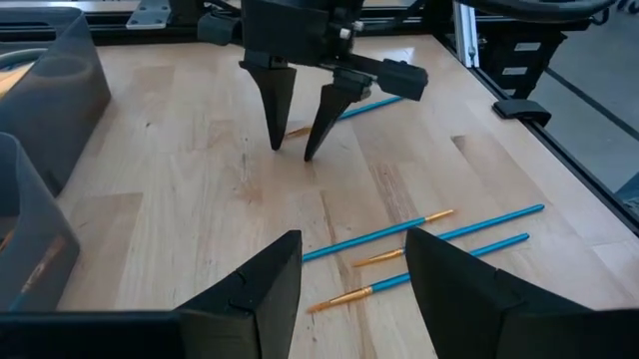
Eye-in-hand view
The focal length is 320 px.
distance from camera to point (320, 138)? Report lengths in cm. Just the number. 27.3
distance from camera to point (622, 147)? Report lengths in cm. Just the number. 156.9
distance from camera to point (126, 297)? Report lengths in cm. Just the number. 19.7
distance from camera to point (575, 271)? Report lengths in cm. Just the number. 22.1
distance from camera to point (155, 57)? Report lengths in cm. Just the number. 41.6
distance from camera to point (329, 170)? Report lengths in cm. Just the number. 28.3
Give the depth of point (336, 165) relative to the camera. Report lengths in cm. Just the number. 28.7
